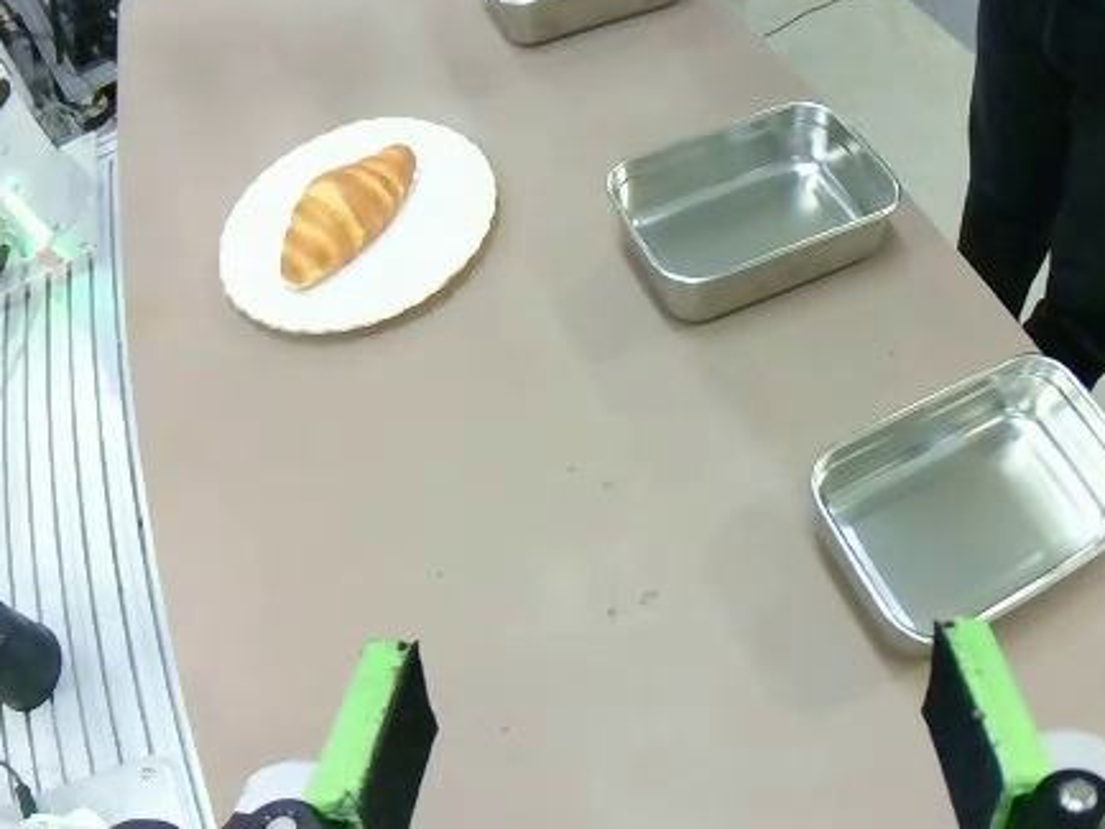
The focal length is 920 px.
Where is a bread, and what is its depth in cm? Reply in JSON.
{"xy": [348, 207], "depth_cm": 64.8}
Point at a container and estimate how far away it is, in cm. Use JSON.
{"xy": [976, 496], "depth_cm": 53.2}
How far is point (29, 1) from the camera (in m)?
1.905
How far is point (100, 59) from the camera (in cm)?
213.1
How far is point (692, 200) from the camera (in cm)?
66.8
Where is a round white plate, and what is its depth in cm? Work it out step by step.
Position in the image: (437, 233)
Edges: (223, 279), (491, 172)
Apparent span = √((491 − 223)² + (279 − 172)²) = 289 px
Actual span ≈ 22.4 cm
Depth = focal length × actual span / apparent span = 920 × 22.4 / 289 = 71.3 cm
